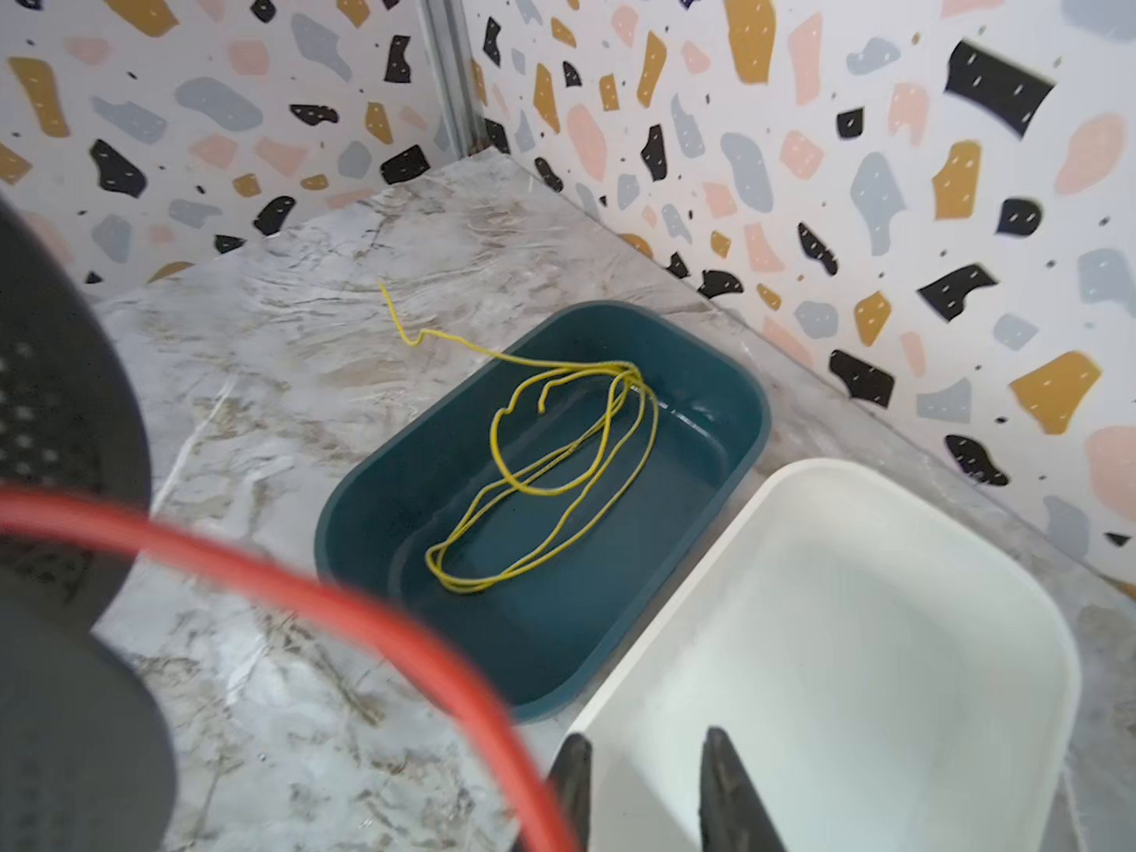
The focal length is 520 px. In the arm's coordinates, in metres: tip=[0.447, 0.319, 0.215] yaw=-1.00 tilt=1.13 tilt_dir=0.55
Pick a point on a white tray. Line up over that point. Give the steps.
White tray: pixel (856, 637)
Where the gripper would land: (624, 843)
Error right in the image ≈ 0.134 m
Error up in the image ≈ 0.091 m
Image right, in the arm's axes = (cos(yaw), sin(yaw)) = (cos(-1.00), sin(-1.00)) = (0.540, -0.841)
Image up, in the arm's axes = (-sin(yaw), cos(yaw)) = (0.841, 0.540)
Move = error right × image right + error up × image up = 0.134 × (0.540, -0.841) + 0.091 × (0.841, 0.540) = (0.149, -0.064) m
Target = tip + move = (0.447, 0.319) + (0.149, -0.064) = (0.596, 0.255) m
Distance to move = √(0.149² + (-0.064)²) = 0.162 m
Lined up to begin with (within 0.02 m)? 0.162 ≥ 0.02, so no
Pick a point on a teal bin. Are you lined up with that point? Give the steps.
Teal bin: pixel (537, 630)
Where the gripper would land: (624, 843)
Error right in the image ≈ -0.051 m
Error up in the image ≈ 0.093 m
Image right, in the arm's axes = (cos(yaw), sin(yaw)) = (cos(-1.00), sin(-1.00)) = (0.540, -0.841)
Image up, in the arm's axes = (-sin(yaw), cos(yaw)) = (0.841, 0.540)
Move = error right × image right + error up × image up = -0.051 × (0.540, -0.841) + 0.093 × (0.841, 0.540) = (0.051, 0.093) m
Target = tip + move = (0.447, 0.319) + (0.051, 0.093) = (0.498, 0.412) m
Distance to move = √(0.051² + 0.093²) = 0.106 m
Lined up (within 0.02 m)? 0.106 ≥ 0.02, so no
